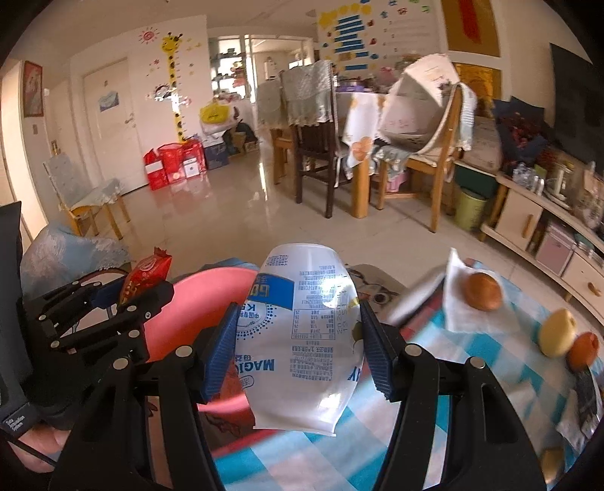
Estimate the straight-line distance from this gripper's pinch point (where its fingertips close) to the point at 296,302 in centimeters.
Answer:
3.0

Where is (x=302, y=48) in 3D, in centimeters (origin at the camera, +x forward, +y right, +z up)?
(335.9, 8.0, 394.5)

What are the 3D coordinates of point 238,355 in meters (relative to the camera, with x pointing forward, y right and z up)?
(0.092, -0.026, -0.048)

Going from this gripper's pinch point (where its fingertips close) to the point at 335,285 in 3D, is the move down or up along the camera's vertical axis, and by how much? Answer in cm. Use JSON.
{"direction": "up", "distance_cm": 1.8}

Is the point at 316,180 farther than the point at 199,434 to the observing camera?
Yes

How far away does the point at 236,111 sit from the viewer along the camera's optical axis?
2733 mm

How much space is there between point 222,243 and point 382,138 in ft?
3.78

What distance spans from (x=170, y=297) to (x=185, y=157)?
111.53 inches

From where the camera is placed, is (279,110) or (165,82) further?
(165,82)

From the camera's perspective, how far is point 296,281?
0.10 m

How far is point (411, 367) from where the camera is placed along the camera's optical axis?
6.3 centimetres

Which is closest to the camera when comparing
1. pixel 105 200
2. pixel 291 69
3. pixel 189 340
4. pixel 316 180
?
pixel 189 340

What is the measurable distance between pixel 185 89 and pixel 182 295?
3.17 meters

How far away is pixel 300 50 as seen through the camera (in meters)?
3.44

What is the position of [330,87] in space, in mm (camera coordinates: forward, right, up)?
(928, 156, 778)

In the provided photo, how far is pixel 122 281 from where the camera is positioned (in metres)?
0.15

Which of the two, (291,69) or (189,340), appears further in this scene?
(291,69)

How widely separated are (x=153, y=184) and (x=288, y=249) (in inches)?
117.61

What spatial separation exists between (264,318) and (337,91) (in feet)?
4.43

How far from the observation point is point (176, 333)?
0.31 meters

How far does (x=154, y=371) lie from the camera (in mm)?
62

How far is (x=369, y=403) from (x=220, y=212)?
5.540ft

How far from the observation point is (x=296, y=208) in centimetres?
161.1

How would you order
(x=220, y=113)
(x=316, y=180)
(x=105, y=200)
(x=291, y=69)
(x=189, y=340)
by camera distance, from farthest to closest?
(x=220, y=113)
(x=316, y=180)
(x=105, y=200)
(x=291, y=69)
(x=189, y=340)

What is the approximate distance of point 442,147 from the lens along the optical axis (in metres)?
0.99

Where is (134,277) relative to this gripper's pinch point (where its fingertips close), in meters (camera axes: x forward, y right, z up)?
(0.017, -0.128, 0.012)

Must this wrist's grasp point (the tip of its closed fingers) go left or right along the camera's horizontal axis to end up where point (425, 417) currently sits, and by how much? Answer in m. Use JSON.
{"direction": "right", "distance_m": 0.032}
